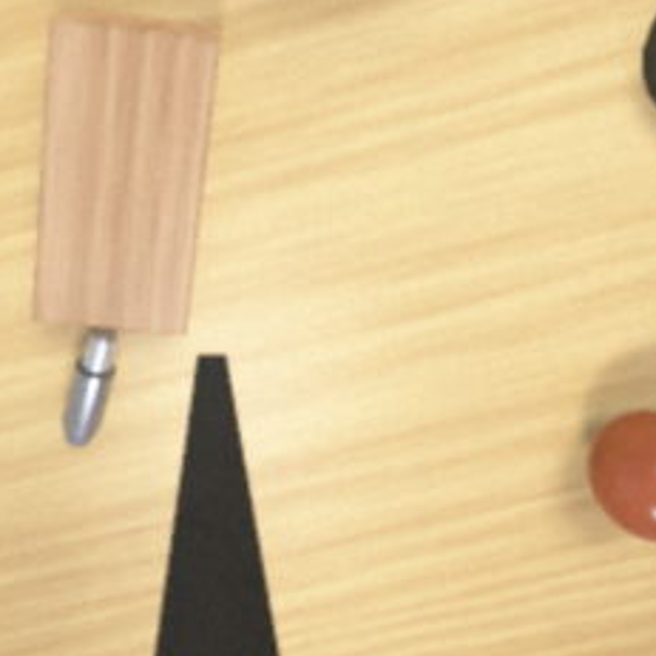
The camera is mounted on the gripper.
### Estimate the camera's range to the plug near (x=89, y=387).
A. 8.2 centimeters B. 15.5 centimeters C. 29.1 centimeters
C

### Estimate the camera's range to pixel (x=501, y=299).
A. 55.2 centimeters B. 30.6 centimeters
B

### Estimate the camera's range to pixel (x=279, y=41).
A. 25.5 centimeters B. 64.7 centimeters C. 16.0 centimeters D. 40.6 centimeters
A

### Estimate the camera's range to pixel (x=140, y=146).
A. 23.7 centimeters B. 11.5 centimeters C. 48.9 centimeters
A

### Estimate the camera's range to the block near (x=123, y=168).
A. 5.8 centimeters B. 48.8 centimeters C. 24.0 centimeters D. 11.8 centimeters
C

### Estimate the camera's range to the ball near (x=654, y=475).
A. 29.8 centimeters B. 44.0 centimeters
A

